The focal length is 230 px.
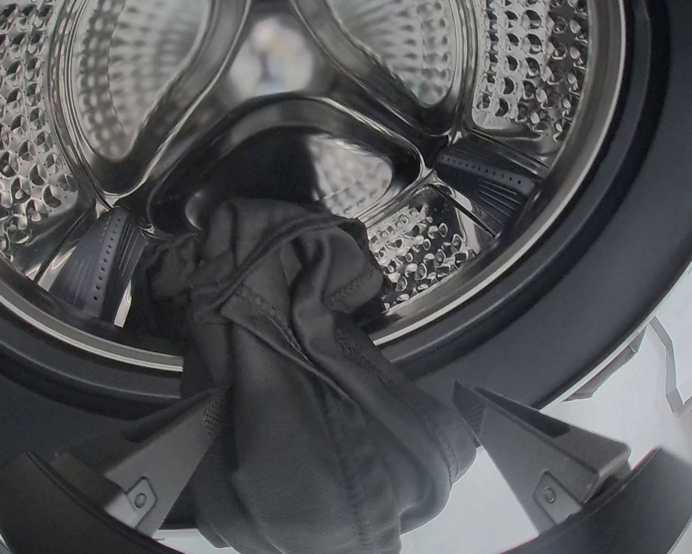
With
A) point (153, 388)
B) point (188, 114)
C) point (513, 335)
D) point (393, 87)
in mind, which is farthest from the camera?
point (393, 87)

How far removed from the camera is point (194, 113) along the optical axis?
0.16 metres

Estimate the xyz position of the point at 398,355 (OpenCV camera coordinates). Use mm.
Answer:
(32, 48, 135)

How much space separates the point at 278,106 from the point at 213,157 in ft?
0.29

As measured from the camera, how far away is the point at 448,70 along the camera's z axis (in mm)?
218

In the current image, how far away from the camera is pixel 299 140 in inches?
8.94

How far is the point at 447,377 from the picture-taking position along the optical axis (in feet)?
0.40

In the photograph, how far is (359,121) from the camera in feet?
0.75

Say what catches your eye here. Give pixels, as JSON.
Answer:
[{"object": "dark garment", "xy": [286, 287]}, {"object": "drum", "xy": [30, 109]}]

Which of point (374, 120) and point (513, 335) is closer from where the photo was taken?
point (513, 335)

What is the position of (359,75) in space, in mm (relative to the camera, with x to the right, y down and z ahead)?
(15, -206, 187)

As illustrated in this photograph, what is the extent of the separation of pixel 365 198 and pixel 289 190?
0.11 metres

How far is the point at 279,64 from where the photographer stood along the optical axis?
152 millimetres

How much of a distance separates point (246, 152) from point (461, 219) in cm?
26.0

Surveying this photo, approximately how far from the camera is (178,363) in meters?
0.10

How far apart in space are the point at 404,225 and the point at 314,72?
0.22 metres

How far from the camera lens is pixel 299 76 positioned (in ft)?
0.55
